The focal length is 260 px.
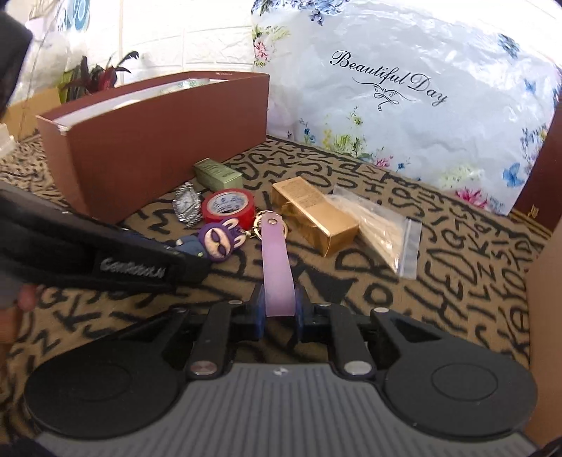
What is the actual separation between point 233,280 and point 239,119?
230 mm

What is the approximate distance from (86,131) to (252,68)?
34.1cm

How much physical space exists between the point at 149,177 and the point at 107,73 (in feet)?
1.428

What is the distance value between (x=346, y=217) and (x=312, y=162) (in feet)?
0.474

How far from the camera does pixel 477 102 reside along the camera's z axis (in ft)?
0.778

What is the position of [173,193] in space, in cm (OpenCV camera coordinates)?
(-11.8, -3.8, 26.7)

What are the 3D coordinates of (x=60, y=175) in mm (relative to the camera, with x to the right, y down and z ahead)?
(-240, -57, 205)

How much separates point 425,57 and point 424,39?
0.025 meters

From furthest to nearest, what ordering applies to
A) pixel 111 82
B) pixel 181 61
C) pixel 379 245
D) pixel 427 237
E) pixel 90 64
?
pixel 90 64 → pixel 181 61 → pixel 111 82 → pixel 427 237 → pixel 379 245

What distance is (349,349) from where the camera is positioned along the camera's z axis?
0.212 ft

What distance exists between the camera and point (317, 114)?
1.279 ft

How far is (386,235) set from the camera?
0.206m

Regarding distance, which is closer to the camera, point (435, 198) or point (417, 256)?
point (417, 256)

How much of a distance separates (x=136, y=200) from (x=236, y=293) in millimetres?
147

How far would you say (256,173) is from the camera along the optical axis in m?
0.302

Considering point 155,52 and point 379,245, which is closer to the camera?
point 379,245

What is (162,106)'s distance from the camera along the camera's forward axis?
21.1cm

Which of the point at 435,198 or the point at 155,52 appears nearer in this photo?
the point at 435,198

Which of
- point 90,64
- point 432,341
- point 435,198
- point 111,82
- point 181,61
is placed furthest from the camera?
point 90,64

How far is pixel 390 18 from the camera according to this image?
24.3 cm

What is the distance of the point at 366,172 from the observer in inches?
12.98

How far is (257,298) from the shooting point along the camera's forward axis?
11.0cm

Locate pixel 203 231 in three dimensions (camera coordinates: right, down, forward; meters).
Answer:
(-0.058, 0.002, 0.190)
